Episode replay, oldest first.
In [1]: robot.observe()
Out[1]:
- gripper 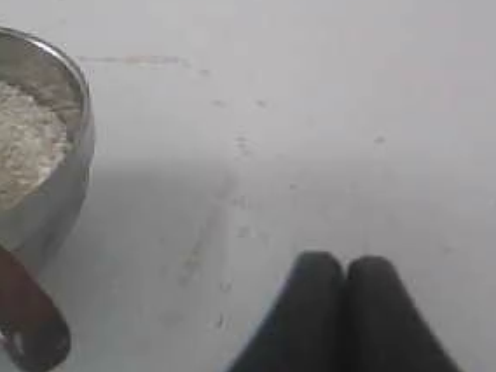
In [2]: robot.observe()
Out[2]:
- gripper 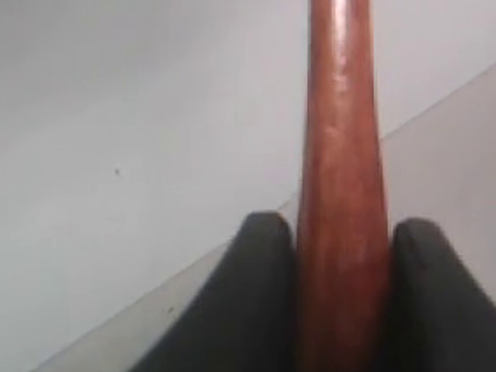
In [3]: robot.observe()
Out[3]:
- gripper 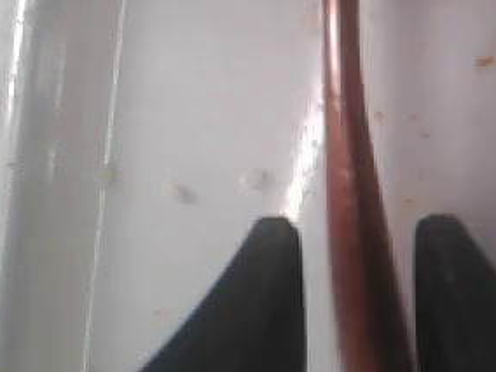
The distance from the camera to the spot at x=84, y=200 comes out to 192 mm.
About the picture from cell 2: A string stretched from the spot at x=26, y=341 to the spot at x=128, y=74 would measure 158 mm.
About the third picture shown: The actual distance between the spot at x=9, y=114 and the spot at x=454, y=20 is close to 105 mm.
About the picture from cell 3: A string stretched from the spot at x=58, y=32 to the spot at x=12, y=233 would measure 46 mm.
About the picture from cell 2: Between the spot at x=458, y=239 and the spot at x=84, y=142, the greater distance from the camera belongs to the spot at x=458, y=239.
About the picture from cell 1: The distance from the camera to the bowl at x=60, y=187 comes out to 292 mm.
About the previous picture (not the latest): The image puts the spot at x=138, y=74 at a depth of 319 mm.
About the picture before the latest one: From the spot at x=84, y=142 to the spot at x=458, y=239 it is 480 mm.
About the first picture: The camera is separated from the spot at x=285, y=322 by 93 mm.
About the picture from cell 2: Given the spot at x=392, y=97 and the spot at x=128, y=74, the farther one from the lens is the spot at x=392, y=97.
